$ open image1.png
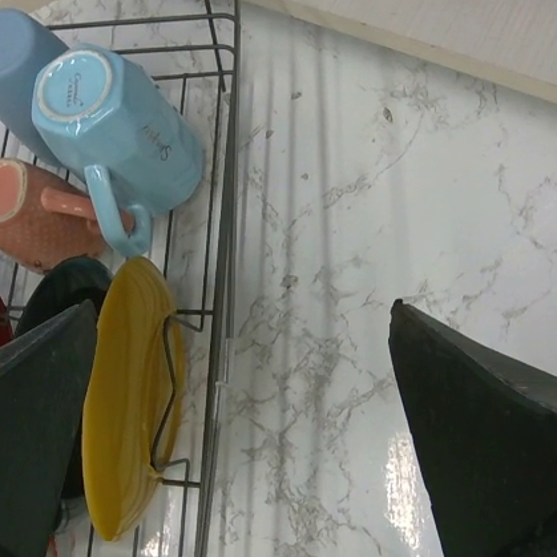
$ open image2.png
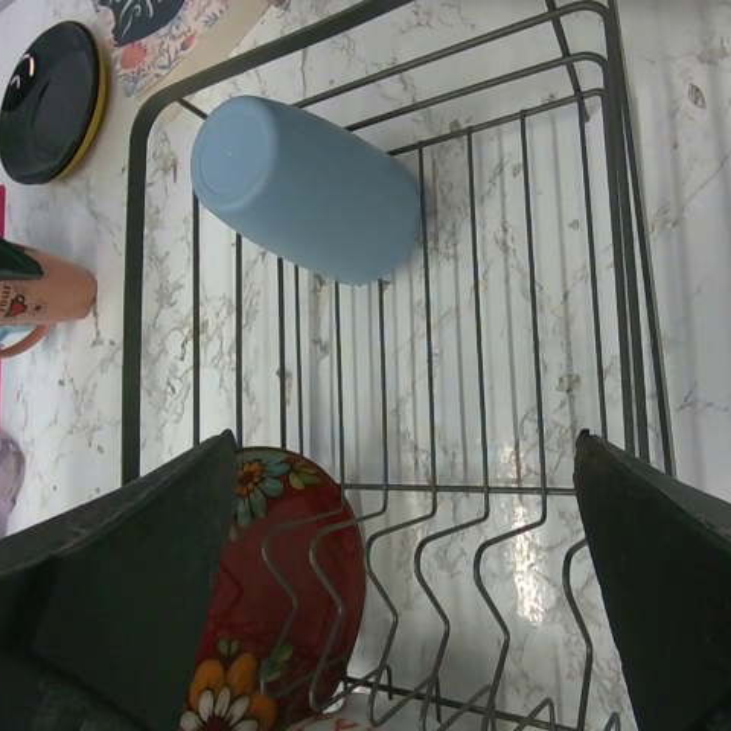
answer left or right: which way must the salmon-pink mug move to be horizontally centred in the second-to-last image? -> right
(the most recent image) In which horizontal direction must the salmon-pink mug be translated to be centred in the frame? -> right
